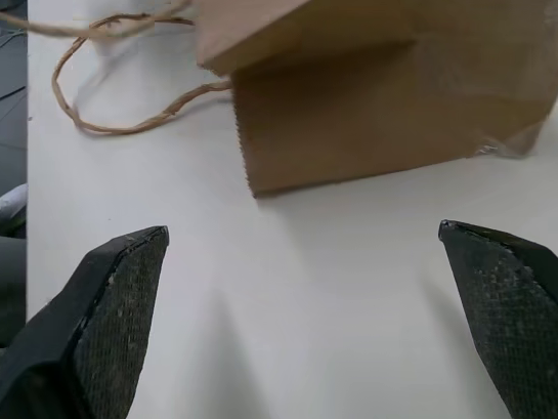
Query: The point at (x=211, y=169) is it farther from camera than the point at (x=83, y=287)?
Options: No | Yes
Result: Yes
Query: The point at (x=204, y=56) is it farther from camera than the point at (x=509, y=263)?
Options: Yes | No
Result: Yes
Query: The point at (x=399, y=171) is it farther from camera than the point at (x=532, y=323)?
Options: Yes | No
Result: Yes
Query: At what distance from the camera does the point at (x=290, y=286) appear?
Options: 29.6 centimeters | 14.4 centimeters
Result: 14.4 centimeters
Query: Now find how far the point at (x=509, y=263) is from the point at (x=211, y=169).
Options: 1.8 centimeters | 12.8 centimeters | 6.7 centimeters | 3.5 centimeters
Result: 12.8 centimeters
